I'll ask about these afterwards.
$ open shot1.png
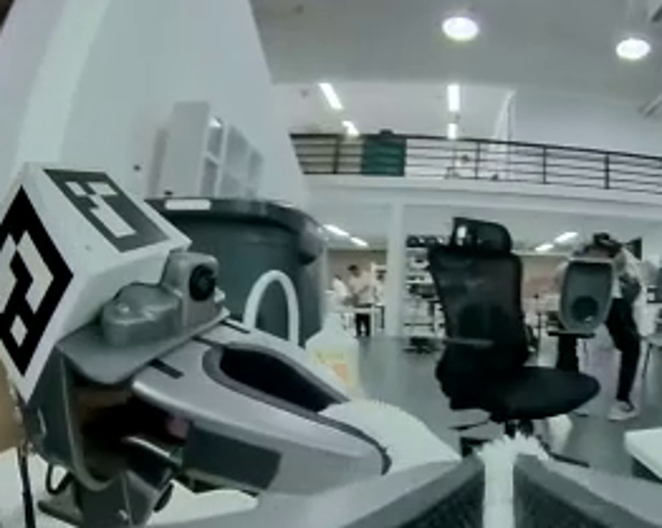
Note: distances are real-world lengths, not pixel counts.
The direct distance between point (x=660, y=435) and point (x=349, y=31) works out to 6.33 metres.
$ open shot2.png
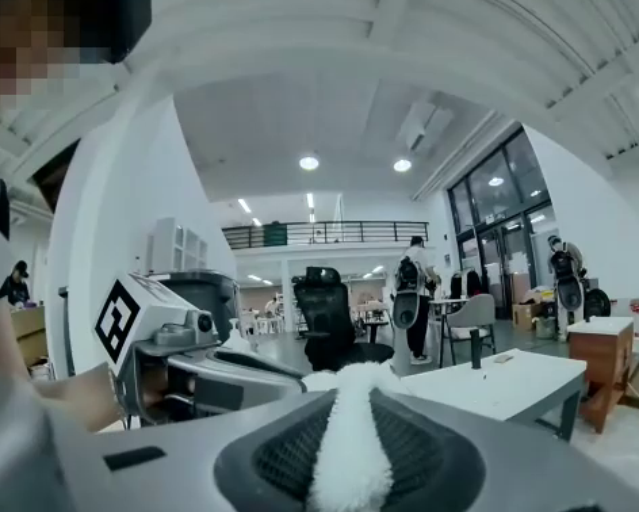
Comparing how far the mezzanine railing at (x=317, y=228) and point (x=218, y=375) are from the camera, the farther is the mezzanine railing at (x=317, y=228).
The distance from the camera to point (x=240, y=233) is 6.48 metres.
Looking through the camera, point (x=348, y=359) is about 1.15 metres away.
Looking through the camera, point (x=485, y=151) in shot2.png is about 3.97 metres away.
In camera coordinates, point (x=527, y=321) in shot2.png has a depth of 2.39 metres.
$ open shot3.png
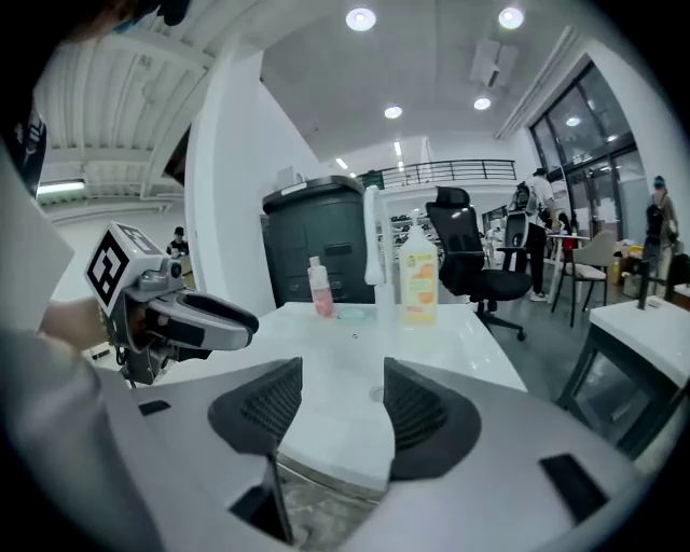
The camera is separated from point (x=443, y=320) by 0.39 metres.
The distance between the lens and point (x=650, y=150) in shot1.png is 5.06 metres.
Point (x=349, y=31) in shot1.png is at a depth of 5.52 metres.
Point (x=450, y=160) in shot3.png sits 4.13 metres from the camera.
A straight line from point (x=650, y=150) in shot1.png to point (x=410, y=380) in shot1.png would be 6.12 metres long.
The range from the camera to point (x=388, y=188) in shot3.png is 5.01 metres.
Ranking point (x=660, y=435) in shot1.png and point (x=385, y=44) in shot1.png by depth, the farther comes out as point (x=385, y=44) in shot1.png.
